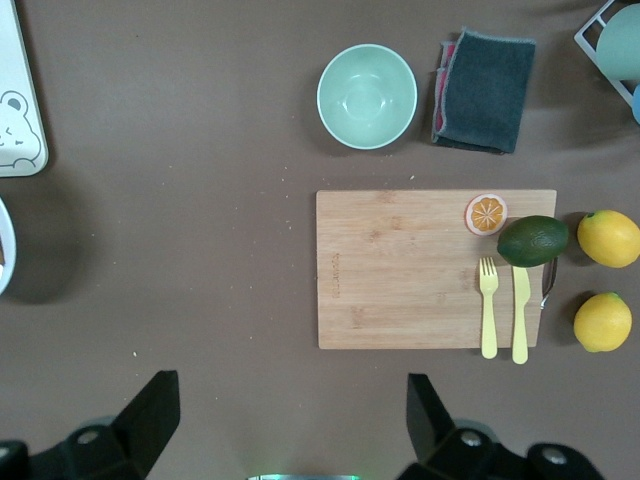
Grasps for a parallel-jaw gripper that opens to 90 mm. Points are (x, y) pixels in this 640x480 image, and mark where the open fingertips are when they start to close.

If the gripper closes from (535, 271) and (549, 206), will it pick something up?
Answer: Yes

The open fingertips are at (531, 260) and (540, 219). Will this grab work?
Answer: No

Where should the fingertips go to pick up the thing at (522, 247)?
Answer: [[527, 208], [531, 269]]

